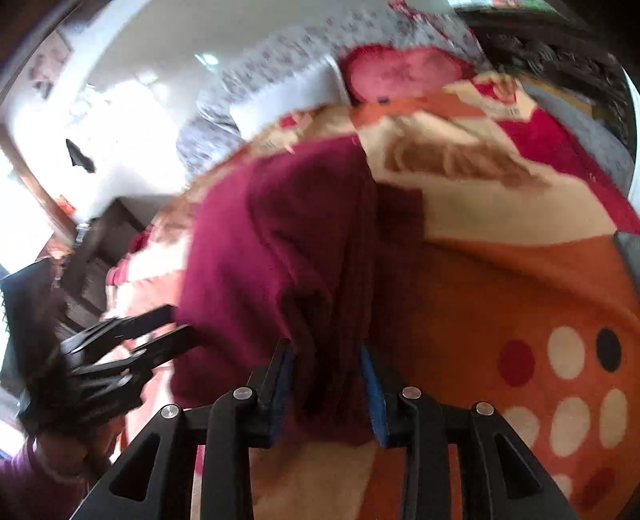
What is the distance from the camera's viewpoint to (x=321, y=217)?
14.9 cm

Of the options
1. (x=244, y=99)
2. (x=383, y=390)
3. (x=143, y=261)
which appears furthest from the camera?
(x=244, y=99)

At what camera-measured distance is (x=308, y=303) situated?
0.130 m

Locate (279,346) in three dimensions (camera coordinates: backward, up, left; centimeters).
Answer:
(-10.7, -2.8, 1.8)

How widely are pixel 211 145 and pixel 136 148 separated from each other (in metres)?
0.836

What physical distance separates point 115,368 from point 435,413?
0.171 meters

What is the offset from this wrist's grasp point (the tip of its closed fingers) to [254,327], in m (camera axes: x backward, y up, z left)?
(-0.011, 0.011, 0.040)

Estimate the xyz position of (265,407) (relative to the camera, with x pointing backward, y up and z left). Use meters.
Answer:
(-0.073, -0.041, 0.018)

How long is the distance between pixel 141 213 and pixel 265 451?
6.703 ft

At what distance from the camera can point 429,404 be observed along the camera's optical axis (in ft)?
0.224

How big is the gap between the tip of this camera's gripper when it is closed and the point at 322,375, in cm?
1.7

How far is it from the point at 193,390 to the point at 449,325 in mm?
201

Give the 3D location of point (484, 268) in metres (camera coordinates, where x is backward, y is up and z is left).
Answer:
(-0.161, 0.012, -0.125)

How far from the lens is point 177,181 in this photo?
1324mm

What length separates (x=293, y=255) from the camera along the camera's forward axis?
13.0 cm

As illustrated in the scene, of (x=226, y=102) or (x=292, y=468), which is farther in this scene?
(x=226, y=102)

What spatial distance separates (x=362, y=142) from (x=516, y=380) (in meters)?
0.351

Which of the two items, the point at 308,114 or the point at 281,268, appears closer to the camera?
the point at 281,268

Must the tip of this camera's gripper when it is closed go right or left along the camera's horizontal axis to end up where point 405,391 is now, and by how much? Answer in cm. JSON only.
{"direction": "right", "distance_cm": 2.8}

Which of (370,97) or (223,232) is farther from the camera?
(370,97)

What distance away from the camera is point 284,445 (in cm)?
14.9

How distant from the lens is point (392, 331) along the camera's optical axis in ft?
0.554

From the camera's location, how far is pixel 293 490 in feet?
0.412

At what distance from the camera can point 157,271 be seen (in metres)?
0.361

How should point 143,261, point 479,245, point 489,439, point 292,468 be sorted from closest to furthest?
point 489,439, point 292,468, point 479,245, point 143,261

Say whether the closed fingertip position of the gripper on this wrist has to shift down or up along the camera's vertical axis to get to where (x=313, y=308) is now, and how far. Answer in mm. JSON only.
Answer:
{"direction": "up", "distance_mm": 24}

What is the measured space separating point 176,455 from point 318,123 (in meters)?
0.525
